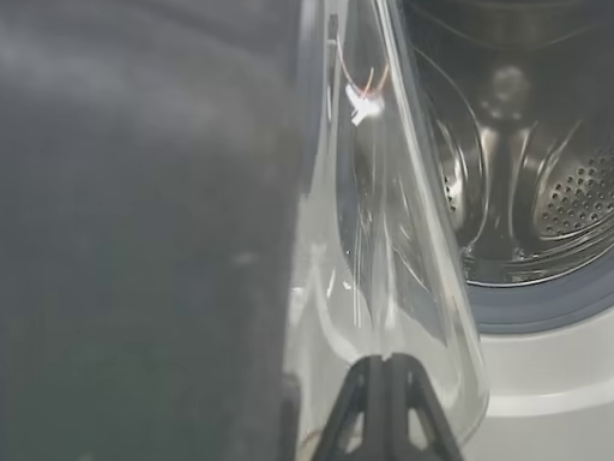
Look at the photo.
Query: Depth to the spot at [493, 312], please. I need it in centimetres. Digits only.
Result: 49.4
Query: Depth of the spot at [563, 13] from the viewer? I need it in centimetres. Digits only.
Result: 42.8
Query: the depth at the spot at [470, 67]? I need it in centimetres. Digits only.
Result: 48.0
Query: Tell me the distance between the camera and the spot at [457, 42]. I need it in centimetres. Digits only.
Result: 47.2
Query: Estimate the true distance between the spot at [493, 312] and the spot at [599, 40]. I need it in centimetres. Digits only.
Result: 23.4
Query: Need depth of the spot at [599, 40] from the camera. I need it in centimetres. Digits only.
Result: 42.4
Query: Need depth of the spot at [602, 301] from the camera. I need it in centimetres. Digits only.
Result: 45.9
